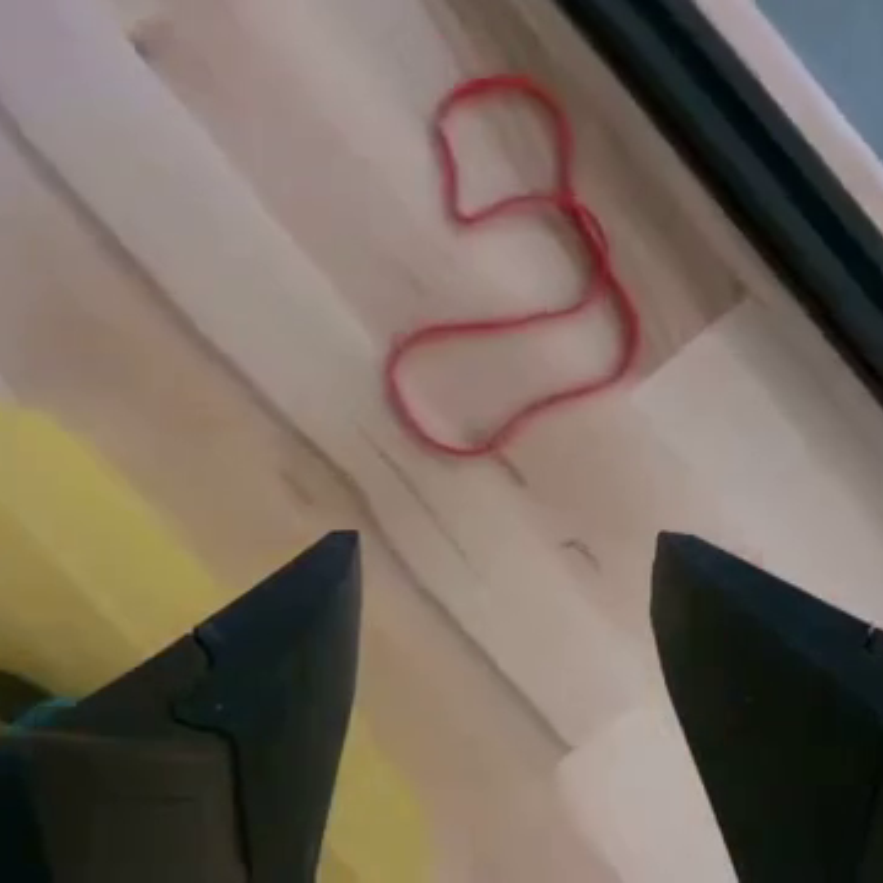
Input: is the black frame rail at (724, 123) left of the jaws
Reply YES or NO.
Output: NO
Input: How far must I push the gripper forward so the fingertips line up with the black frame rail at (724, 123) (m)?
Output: 0.120 m
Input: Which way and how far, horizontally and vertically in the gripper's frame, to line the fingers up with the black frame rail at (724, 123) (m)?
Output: right 0.060 m; up 0.060 m
